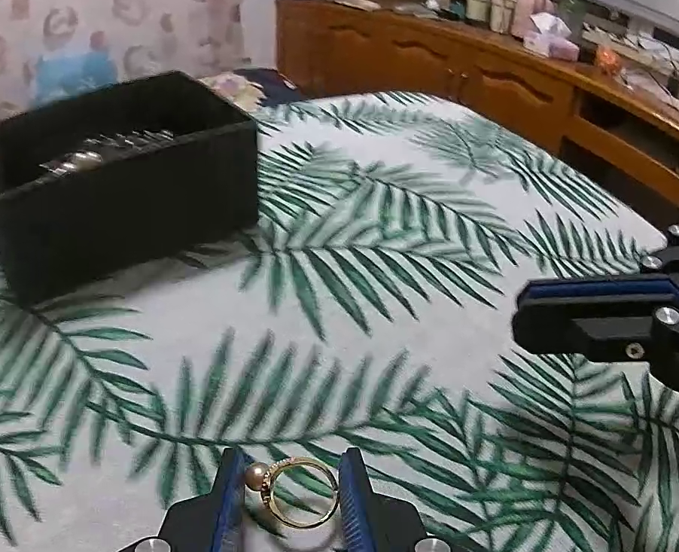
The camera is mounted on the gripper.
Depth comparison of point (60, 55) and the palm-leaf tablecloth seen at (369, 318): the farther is point (60, 55).
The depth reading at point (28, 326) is 169 mm.
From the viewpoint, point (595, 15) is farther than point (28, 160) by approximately 1056 mm.
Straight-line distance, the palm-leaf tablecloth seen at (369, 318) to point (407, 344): 20 mm.
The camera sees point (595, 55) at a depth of 1235 mm.
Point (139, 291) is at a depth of 191 mm.
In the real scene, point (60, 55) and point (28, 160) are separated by 1854 mm, point to point.
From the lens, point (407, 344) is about 182 mm away.
